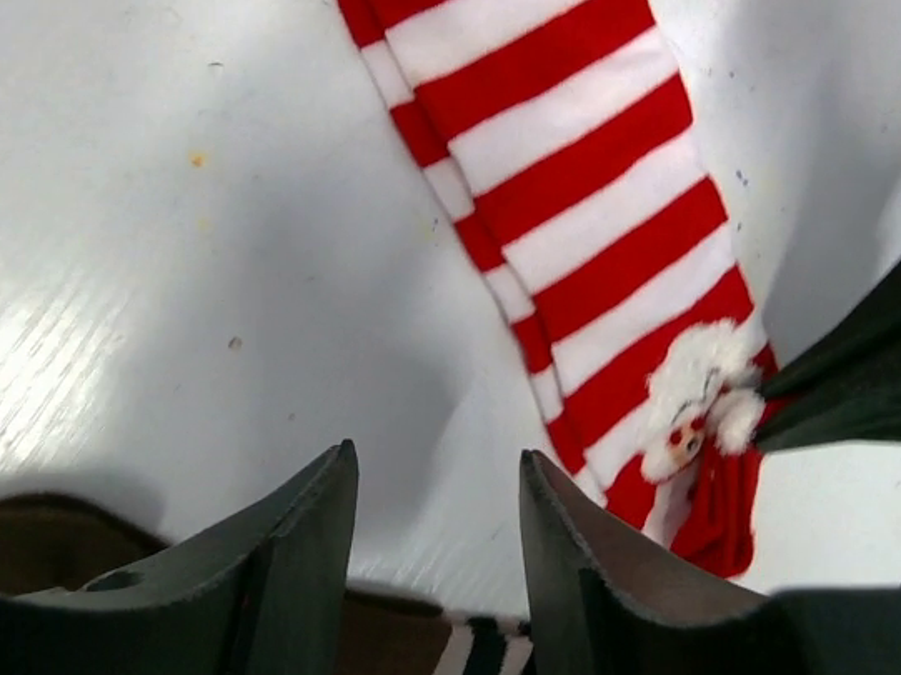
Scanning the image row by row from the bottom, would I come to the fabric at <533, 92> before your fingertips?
no
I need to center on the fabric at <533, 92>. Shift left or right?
right
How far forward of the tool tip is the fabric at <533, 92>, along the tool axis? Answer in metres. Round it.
0.09
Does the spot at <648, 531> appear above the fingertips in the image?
no
